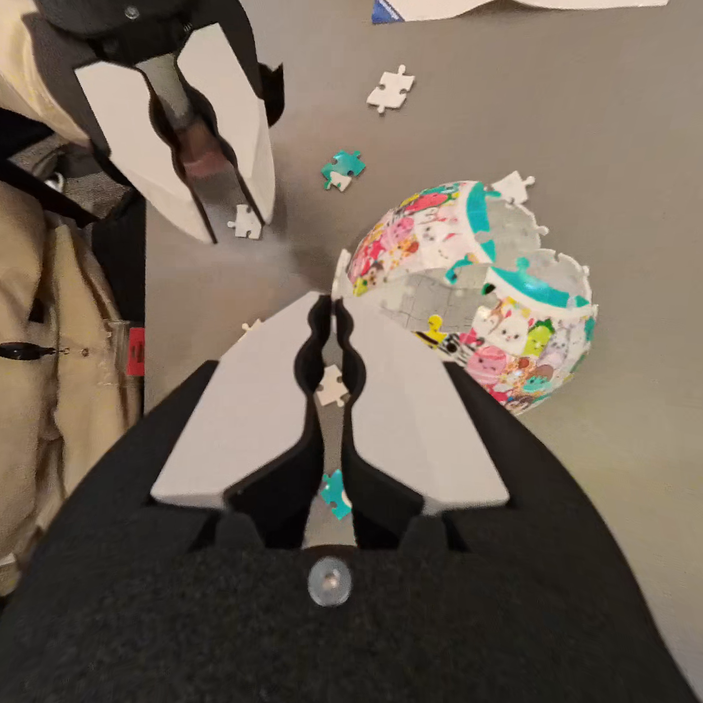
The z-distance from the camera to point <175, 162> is 15.3 centimetres.
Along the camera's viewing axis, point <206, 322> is 32.1 centimetres out.
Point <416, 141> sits 28.1 centimetres from the camera.
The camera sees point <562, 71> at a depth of 25.7 centimetres.
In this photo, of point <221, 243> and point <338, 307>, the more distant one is point <221, 243>.
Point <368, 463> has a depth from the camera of 7.1 centimetres.
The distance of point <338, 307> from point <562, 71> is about 28.0 centimetres.
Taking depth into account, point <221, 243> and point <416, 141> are 18.7 centimetres apart.
